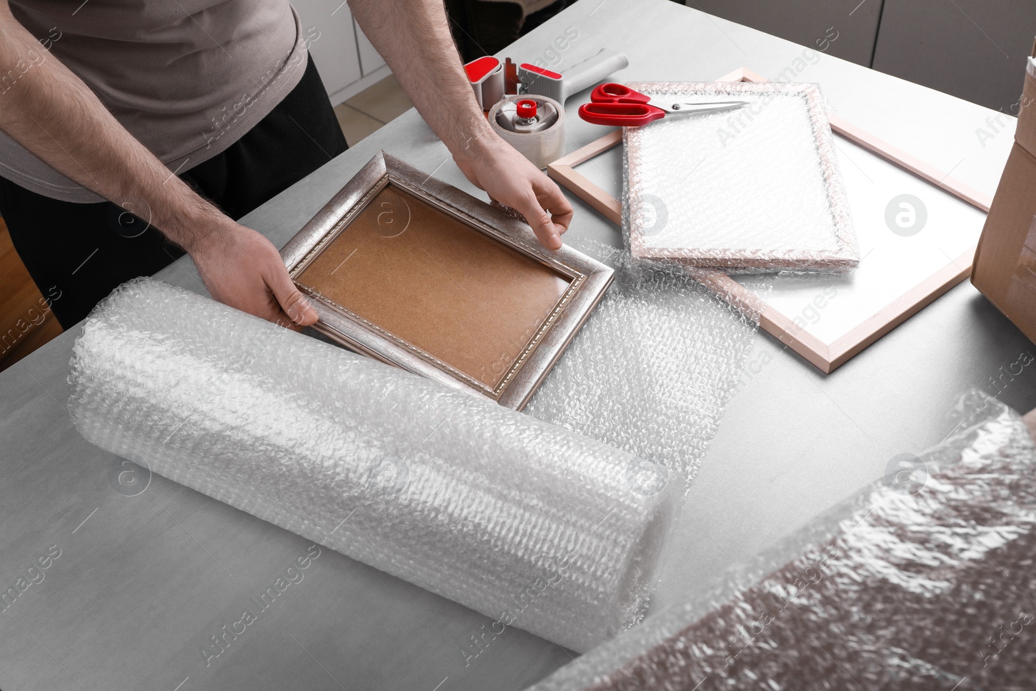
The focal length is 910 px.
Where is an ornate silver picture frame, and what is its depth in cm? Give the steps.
Location: (443, 282)
Edges: (303, 229), (573, 335)
Size in the image = √((573 − 303)² + (335 − 229)²) = 290 px
Actual size ≈ 28.5 cm
Depth = focal length × actual size / size in the image = 910 × 28.5 / 290 = 89.4 cm
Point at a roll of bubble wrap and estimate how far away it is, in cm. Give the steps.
Location: (376, 461)
Edges: (78, 345), (654, 569)
Size in the image = √((654 − 78)² + (569 − 345)²) = 618 px
Actual size ≈ 49.2 cm
Depth = focal length × actual size / size in the image = 910 × 49.2 / 618 = 72.4 cm
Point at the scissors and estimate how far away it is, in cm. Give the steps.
Location: (641, 107)
Edges: (579, 107), (745, 105)
Size in the image = √((745 − 579)² + (107 − 105)²) = 166 px
Actual size ≈ 19.1 cm
Depth = focal length × actual size / size in the image = 910 × 19.1 / 166 = 104.7 cm
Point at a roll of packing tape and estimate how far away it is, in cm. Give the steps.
Location: (531, 140)
Edges: (493, 105), (564, 150)
Size in the image = √((564 − 493)² + (150 − 105)²) = 84 px
Actual size ≈ 9.5 cm
Depth = focal length × actual size / size in the image = 910 × 9.5 / 84 = 102.9 cm
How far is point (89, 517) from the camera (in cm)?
79.5
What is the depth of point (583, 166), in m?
1.044
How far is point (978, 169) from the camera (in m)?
0.990
